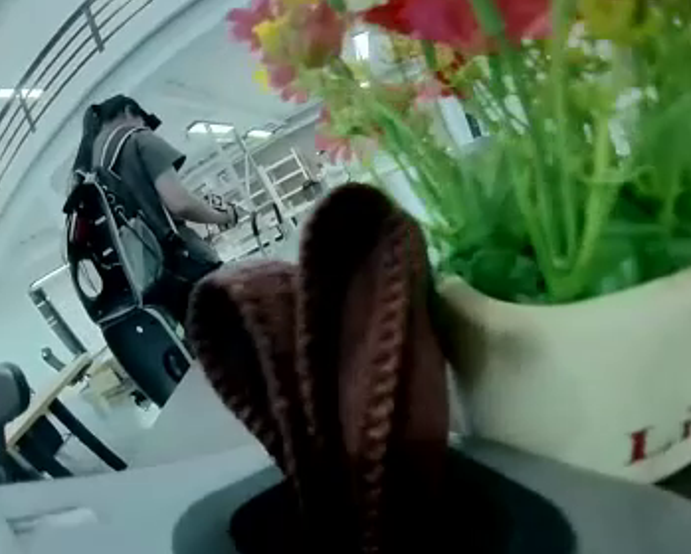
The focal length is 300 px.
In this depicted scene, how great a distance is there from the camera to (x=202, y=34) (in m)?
1.995

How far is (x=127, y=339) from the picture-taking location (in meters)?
0.834

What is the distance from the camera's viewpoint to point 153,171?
2.847 ft

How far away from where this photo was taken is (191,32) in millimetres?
1963
